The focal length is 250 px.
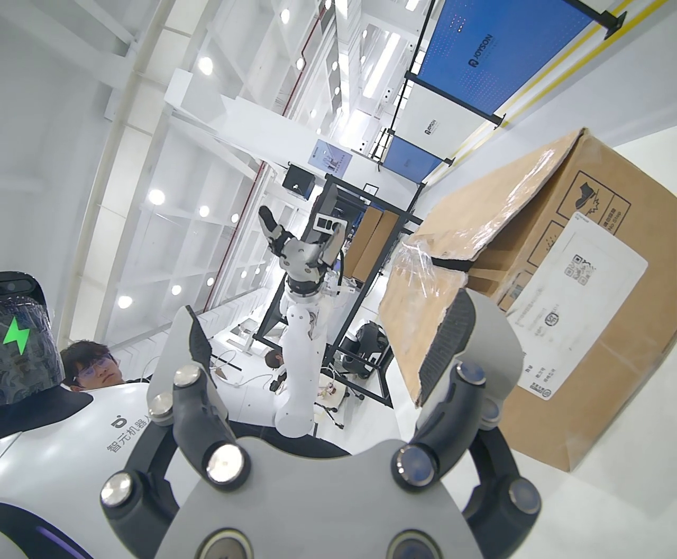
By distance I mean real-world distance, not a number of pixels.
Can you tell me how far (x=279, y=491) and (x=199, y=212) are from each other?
217.08 inches

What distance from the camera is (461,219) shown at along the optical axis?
0.289m

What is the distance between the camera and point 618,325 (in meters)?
0.180

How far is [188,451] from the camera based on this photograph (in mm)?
62

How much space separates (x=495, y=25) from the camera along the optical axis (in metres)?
1.735

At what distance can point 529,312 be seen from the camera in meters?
0.187

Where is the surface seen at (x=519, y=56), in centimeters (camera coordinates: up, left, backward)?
(170.6, -142.8, -187.2)

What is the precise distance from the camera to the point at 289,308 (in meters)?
0.534

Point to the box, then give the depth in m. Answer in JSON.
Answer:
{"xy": [572, 297], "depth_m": 0.181}

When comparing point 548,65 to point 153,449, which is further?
point 548,65

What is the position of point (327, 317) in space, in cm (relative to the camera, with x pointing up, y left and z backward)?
(-9.7, 2.2, -55.1)

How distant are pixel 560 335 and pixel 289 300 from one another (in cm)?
40.7

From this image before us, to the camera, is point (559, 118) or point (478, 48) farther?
point (478, 48)

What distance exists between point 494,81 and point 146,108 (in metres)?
4.158

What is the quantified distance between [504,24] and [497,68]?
394 millimetres

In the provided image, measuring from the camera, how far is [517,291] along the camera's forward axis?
0.185 metres

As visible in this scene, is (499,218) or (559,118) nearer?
(499,218)

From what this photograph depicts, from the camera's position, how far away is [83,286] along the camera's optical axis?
3393mm
